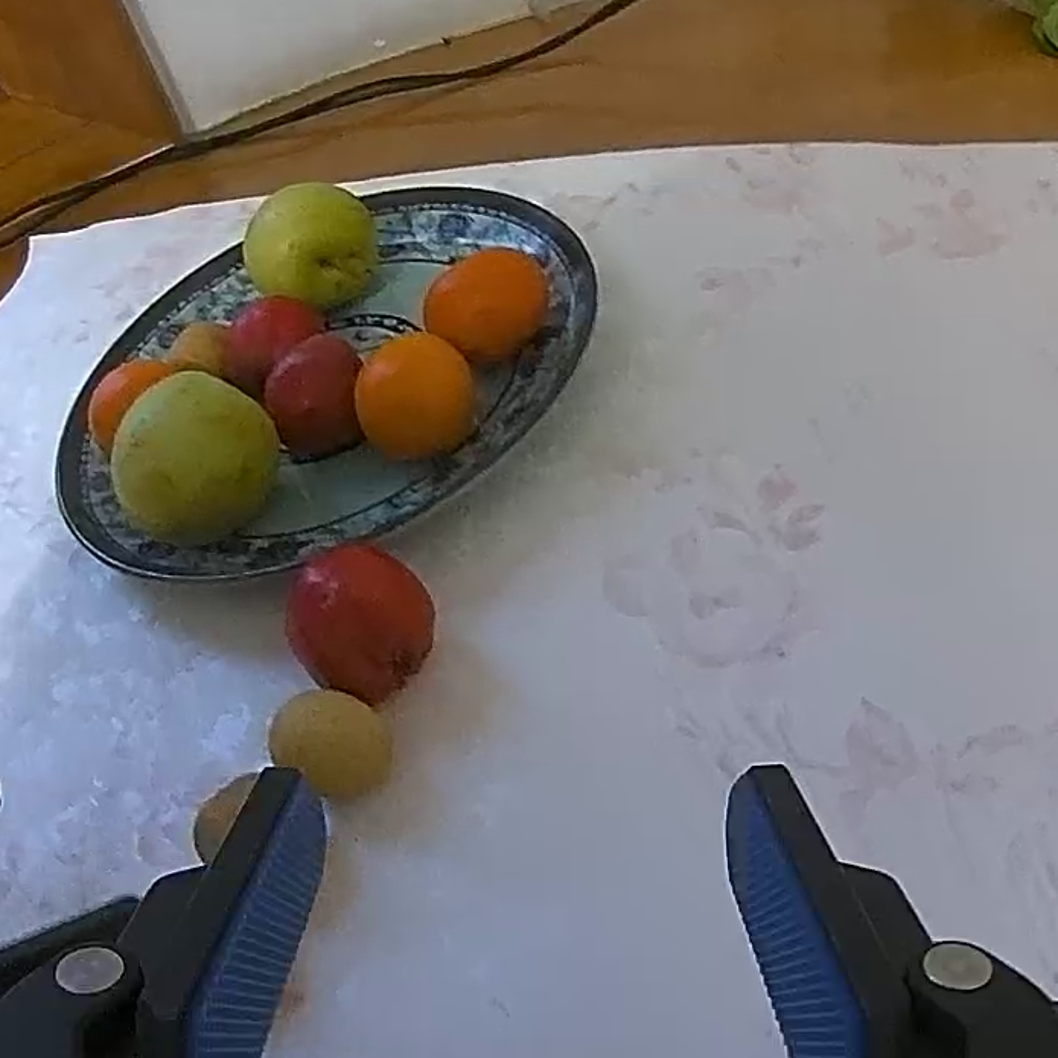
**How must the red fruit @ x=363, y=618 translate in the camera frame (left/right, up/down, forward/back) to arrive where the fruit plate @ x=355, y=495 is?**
Left 1 cm; up 3 cm; forward 5 cm

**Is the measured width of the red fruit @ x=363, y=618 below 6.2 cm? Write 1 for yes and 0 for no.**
1

